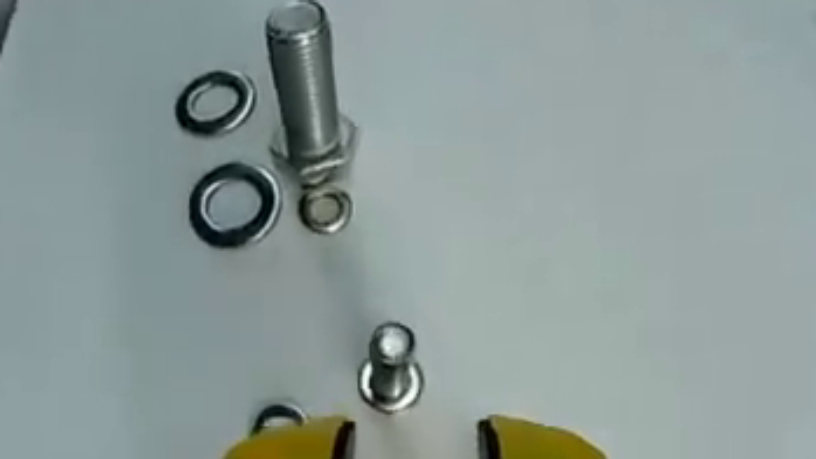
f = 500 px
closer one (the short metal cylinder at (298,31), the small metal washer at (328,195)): short metal cylinder
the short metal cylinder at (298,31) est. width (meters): 0.018
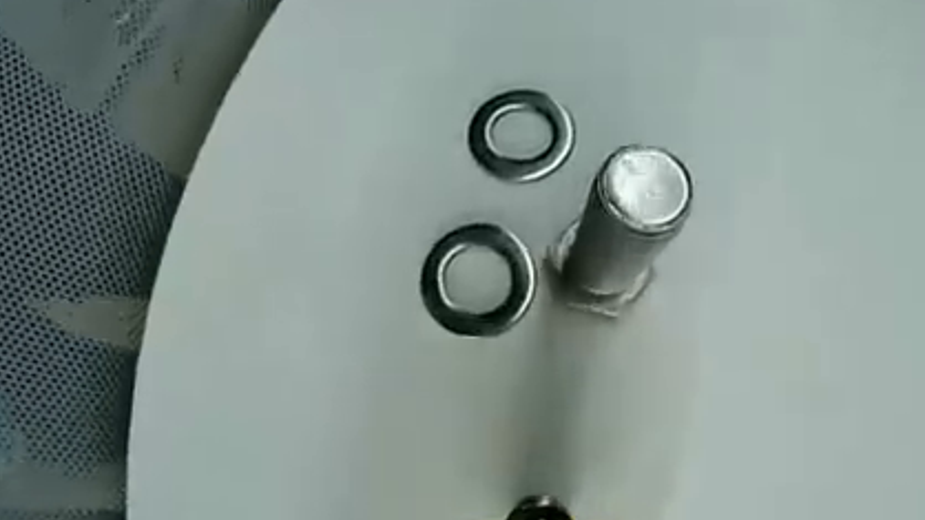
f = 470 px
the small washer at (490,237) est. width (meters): 0.037
